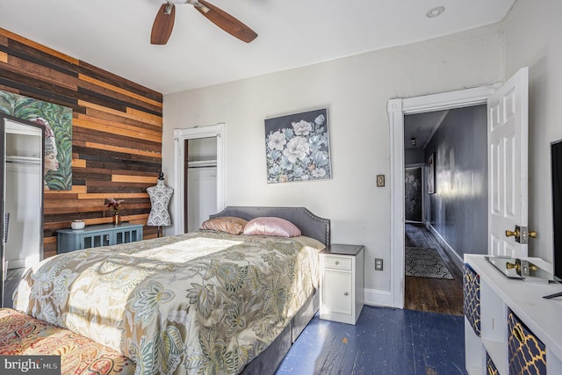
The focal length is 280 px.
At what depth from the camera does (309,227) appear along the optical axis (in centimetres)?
329

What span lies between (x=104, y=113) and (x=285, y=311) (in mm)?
3377

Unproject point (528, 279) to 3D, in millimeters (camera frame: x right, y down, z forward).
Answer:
(1150, 429, 1303)

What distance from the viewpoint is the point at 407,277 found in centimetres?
382

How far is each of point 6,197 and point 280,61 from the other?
120 inches

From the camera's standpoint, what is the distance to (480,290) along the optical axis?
5.22 ft

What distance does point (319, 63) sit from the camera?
3.35 meters

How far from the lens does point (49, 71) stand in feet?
10.1

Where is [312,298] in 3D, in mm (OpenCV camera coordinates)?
(297, 1054, 2668)

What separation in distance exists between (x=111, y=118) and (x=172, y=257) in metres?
2.72

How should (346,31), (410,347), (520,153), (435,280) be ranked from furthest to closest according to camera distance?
(435,280) > (346,31) > (410,347) > (520,153)

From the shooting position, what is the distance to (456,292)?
329cm

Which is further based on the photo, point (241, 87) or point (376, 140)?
point (241, 87)

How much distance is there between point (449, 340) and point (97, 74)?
4724 mm

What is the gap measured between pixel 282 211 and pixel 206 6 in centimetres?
223

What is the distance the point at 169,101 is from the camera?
14.6 feet

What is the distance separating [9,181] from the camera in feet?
8.30

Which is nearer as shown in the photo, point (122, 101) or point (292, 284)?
point (292, 284)

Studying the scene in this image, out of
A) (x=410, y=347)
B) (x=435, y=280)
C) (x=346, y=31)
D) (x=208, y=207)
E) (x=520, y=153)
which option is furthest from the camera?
(x=208, y=207)

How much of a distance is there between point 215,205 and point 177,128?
1.35 meters

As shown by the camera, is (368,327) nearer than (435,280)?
Yes

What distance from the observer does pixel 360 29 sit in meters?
2.69

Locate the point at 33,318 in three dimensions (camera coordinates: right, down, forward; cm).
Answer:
(-155, 82, 176)
